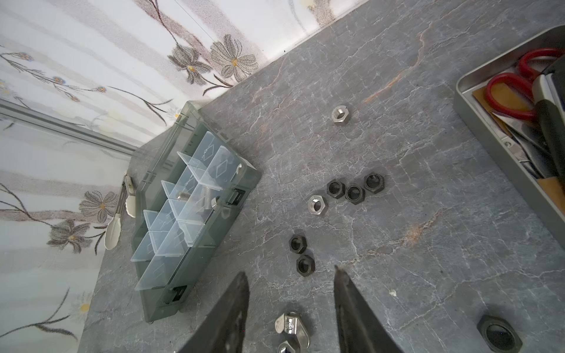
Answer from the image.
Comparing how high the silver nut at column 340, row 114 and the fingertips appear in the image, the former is higher.
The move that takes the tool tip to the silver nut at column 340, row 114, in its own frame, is 77 mm to the right, 23 mm up and 230 mm forward.
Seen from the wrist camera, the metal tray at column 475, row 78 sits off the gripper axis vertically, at 74 mm up.
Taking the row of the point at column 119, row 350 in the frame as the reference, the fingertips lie above it.
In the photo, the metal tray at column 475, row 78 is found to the right of the gripper.
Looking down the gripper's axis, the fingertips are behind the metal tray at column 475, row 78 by 151 mm.
